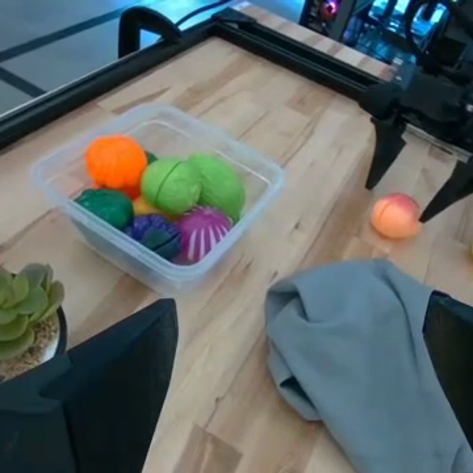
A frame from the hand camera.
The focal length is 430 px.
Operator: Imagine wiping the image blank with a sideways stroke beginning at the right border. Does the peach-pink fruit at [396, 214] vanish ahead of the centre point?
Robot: yes
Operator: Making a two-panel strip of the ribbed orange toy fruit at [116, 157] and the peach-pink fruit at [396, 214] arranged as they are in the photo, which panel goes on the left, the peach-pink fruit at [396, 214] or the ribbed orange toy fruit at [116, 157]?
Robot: the ribbed orange toy fruit
